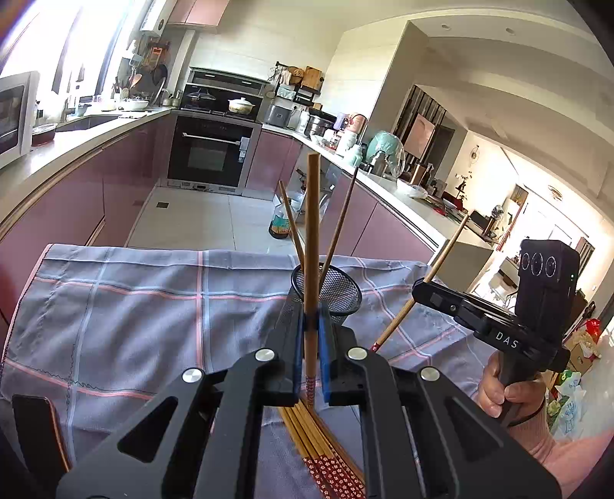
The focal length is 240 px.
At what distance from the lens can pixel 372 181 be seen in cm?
111.5

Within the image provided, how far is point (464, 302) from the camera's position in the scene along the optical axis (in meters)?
0.158

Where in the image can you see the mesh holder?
(345, 295)

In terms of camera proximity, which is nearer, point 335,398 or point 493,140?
point 335,398

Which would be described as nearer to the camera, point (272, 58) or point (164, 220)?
point (164, 220)

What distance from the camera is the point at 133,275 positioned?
0.270 m

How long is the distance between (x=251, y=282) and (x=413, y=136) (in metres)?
3.794

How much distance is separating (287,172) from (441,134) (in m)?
3.144

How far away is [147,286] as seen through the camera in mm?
270

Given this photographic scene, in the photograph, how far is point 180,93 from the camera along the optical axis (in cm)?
181.4

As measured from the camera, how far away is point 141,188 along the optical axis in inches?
53.26

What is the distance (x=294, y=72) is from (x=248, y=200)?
1.578 m

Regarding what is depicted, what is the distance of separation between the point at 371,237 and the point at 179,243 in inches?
48.54

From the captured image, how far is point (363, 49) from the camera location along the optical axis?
64.88 inches

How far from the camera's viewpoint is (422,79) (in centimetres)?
241.3

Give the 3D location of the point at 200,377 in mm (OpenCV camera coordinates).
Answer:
(-36, 43, 64)

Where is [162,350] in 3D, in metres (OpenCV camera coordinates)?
(-0.166, 0.116, 0.210)

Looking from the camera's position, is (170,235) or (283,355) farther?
(170,235)
